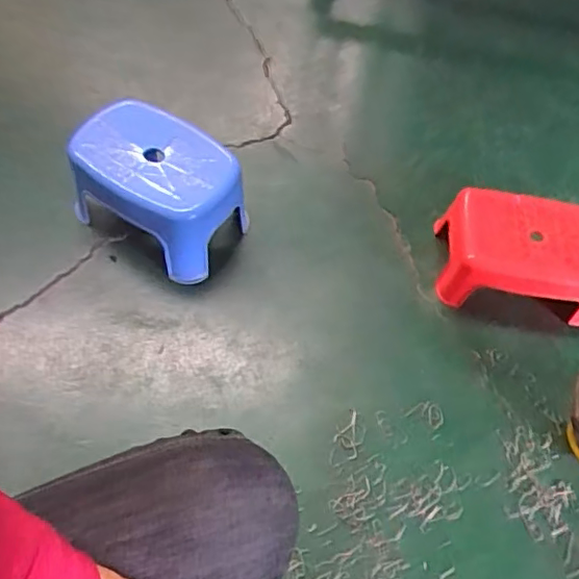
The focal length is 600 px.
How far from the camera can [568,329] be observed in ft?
3.08

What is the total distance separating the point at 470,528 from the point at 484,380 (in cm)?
21.1

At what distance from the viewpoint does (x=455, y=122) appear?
4.065 ft

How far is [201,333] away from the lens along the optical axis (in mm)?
856

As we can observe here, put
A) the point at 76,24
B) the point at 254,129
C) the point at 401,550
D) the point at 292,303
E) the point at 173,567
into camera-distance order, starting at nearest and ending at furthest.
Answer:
1. the point at 173,567
2. the point at 401,550
3. the point at 292,303
4. the point at 254,129
5. the point at 76,24

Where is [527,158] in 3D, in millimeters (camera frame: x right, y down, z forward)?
(475, -261, 1191)

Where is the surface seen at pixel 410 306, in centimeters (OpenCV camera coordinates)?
(19.4, 2.8, 95.6)

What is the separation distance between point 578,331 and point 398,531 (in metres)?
0.44

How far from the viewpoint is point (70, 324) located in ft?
2.78

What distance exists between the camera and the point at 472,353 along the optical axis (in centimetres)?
90.2

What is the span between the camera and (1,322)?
834 mm

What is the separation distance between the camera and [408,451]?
0.81 metres

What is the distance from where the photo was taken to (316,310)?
3.086ft

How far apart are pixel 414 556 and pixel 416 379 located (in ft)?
0.80

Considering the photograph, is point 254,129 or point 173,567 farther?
point 254,129

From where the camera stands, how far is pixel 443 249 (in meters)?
0.98

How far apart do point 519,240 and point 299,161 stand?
392 mm

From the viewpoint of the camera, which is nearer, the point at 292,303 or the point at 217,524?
the point at 217,524

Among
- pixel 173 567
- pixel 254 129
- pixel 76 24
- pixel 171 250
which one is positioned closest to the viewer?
pixel 173 567

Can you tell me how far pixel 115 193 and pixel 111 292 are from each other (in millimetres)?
155

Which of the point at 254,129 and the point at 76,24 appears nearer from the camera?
the point at 254,129

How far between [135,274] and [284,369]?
0.27m

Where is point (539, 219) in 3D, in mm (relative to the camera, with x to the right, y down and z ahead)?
(386, -108, 919)
